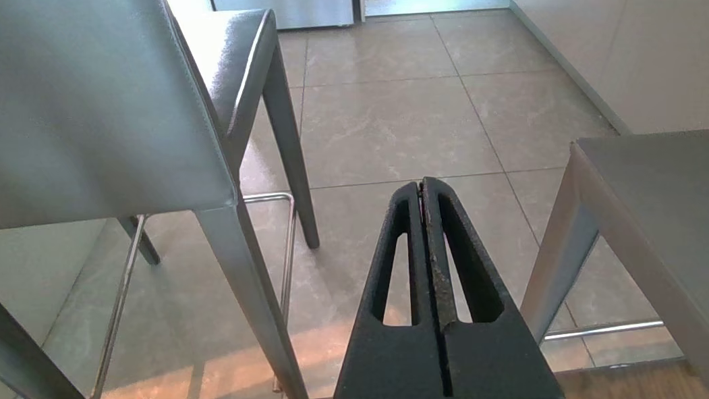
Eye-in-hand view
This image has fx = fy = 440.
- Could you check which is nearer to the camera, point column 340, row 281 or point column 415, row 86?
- point column 340, row 281
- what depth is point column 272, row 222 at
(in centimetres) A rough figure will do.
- approx. 116 cm
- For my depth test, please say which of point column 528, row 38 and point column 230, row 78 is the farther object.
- point column 528, row 38
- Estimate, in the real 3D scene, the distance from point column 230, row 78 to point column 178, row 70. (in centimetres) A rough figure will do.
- approx. 20 cm
